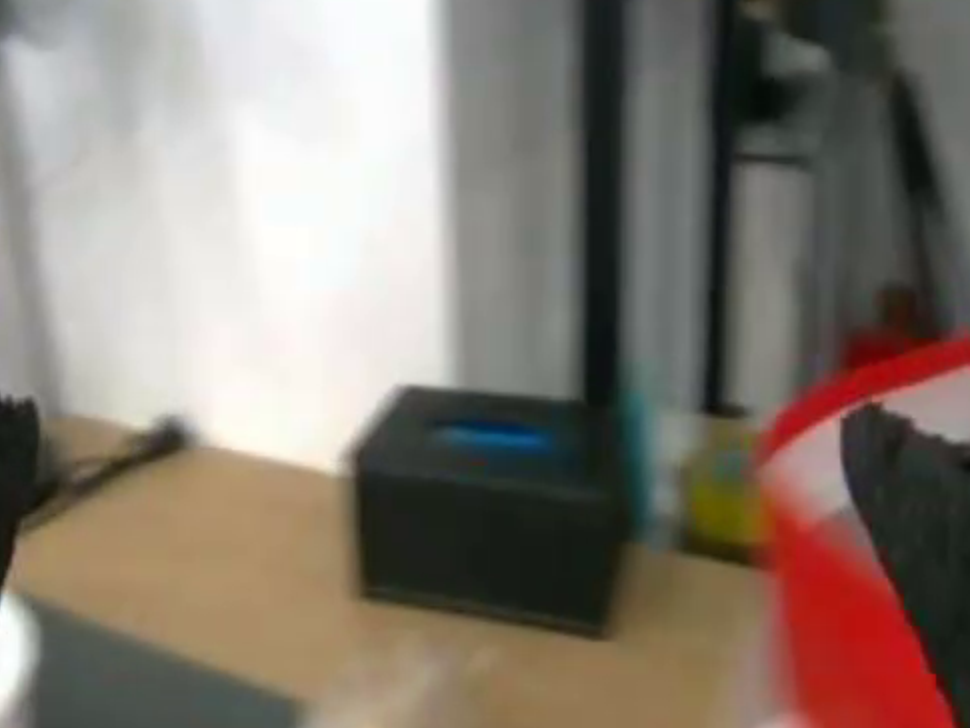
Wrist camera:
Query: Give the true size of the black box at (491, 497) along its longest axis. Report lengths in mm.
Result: approx. 204 mm
